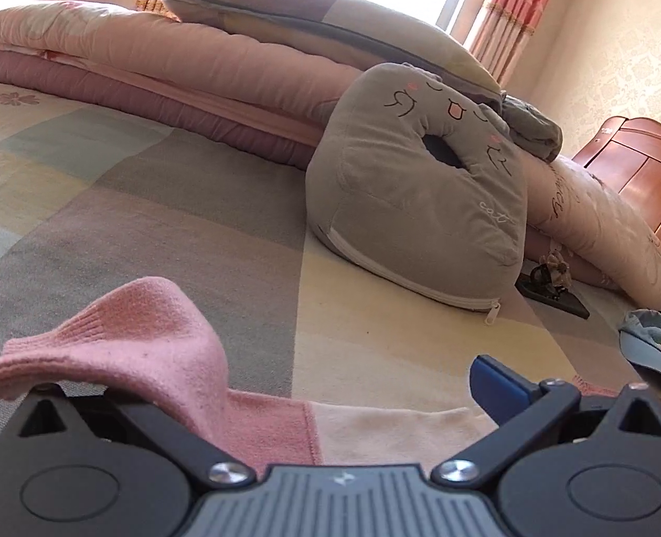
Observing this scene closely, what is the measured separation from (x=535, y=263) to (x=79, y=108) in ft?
2.987

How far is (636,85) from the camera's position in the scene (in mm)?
1271

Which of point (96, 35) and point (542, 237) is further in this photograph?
point (542, 237)

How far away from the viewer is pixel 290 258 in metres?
0.380

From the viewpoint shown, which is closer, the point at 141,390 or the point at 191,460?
the point at 191,460

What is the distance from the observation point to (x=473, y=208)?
17.48 inches

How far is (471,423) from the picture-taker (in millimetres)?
259

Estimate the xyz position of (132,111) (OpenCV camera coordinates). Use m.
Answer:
(-0.344, -0.269, 0.575)

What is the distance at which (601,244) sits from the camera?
682 millimetres

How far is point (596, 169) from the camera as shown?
1333 millimetres

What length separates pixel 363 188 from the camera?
15.91 inches

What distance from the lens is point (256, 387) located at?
0.761 ft

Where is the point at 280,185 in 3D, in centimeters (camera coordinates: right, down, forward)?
(-7.1, -11.7, 53.8)

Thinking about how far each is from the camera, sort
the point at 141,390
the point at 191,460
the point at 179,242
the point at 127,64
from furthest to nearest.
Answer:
1. the point at 127,64
2. the point at 179,242
3. the point at 141,390
4. the point at 191,460

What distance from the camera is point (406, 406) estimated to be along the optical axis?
0.874 feet

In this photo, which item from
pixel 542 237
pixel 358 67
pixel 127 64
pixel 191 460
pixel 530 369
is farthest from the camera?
pixel 542 237

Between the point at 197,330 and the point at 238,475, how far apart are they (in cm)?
8.4

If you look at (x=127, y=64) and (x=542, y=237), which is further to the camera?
(x=542, y=237)

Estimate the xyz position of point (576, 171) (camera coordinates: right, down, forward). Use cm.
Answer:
(57.8, -22.9, 76.9)

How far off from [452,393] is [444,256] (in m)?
0.164

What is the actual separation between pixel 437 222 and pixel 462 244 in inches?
1.51

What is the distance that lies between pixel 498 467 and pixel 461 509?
0.048ft

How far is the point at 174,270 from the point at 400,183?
256mm
